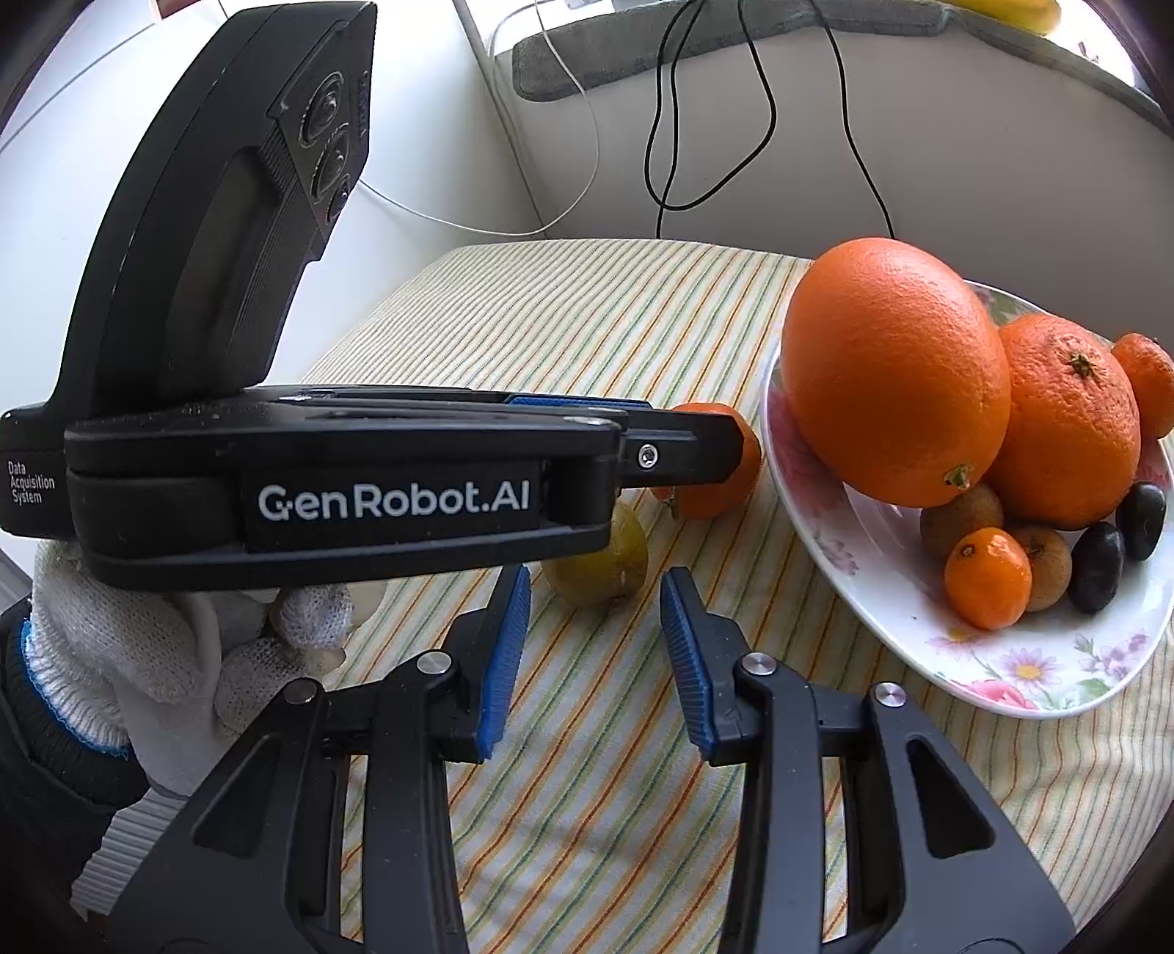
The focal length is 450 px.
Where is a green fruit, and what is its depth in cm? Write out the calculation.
Position in the image: (609, 574)
Edges: (564, 598), (643, 532)
Size in pixels = √((643 − 564)² + (598 − 532)²) = 103 px
True size ≈ 3.0 cm
Distance from the camera = focal length × true size / size in pixels = 450 × 3.0 / 103 = 13.1 cm
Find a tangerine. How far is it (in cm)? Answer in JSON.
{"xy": [894, 365], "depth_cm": 7.7}
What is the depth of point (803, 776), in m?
0.048
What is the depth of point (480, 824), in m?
0.095
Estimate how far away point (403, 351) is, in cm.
28.8
